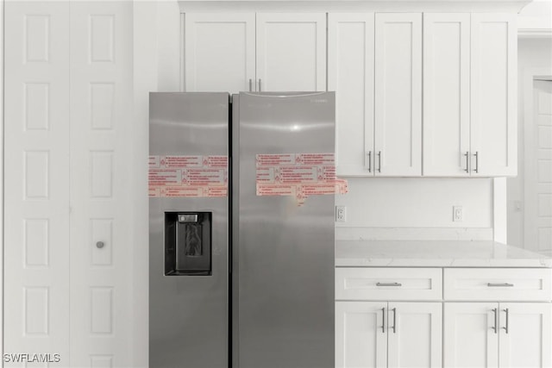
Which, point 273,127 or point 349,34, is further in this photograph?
point 349,34

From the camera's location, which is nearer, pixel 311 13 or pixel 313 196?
pixel 313 196

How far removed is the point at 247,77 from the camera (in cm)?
274

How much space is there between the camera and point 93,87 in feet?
8.68

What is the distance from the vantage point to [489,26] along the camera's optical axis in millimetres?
2725

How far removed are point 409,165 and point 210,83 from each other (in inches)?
52.7

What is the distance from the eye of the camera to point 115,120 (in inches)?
104

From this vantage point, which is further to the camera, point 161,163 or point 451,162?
point 451,162

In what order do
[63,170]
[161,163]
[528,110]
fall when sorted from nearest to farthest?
[161,163] → [63,170] → [528,110]

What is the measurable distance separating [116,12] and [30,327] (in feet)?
6.46

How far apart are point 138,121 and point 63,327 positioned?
1.32 meters

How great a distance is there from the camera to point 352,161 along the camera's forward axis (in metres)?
2.75

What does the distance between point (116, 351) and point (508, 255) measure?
237cm

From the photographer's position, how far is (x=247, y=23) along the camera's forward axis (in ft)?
8.97

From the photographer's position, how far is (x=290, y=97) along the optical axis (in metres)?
2.21

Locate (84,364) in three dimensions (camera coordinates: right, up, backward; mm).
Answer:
(-1150, -1090, -2646)

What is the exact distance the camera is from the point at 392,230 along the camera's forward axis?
119 inches

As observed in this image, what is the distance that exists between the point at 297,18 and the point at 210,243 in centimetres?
150

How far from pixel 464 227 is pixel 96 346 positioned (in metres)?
2.51

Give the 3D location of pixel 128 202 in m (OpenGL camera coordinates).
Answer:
(-0.85, -0.10, -2.53)

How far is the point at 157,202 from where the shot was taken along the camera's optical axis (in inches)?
86.7

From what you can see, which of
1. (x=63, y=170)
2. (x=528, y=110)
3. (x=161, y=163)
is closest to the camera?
(x=161, y=163)

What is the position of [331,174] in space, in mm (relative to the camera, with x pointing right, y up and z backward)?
(279, 48, -2205)
